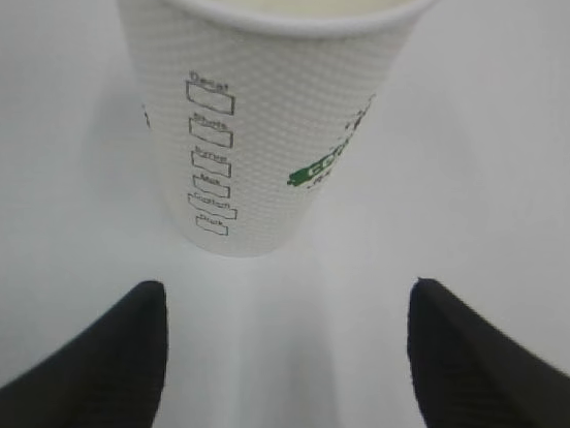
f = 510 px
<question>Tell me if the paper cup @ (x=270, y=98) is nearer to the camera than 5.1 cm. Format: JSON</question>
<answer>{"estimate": false}</answer>
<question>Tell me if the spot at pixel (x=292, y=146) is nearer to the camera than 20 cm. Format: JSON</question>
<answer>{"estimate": true}</answer>
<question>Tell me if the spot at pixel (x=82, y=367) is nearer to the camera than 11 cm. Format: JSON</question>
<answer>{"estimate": true}</answer>
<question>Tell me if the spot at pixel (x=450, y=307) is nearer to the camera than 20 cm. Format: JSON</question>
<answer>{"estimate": true}</answer>
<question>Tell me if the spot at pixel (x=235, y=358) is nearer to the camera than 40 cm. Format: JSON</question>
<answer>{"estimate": true}</answer>
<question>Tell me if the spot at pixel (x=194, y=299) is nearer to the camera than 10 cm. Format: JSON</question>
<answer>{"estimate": false}</answer>
